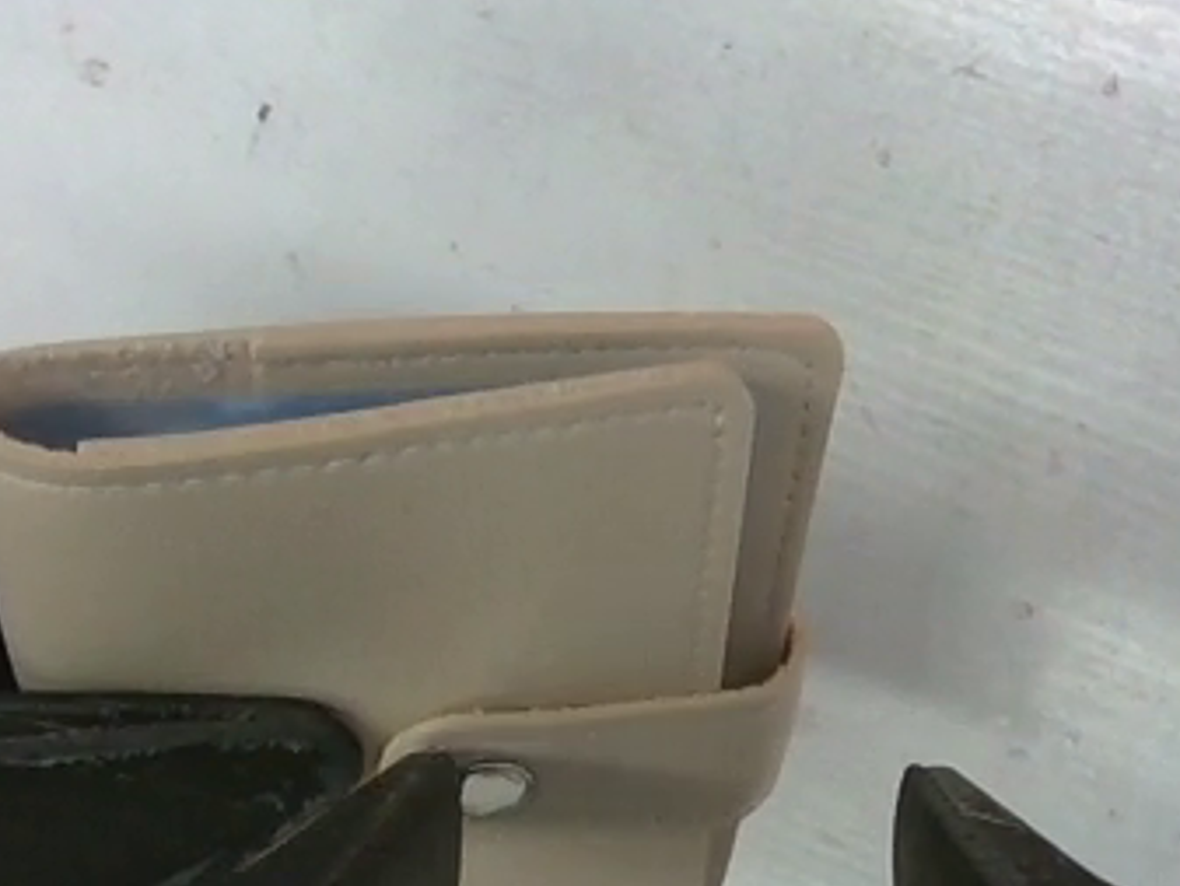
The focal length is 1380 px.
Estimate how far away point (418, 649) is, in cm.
13.9
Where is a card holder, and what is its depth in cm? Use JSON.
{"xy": [509, 541], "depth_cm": 13.0}
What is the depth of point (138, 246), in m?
0.326
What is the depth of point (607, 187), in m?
0.267
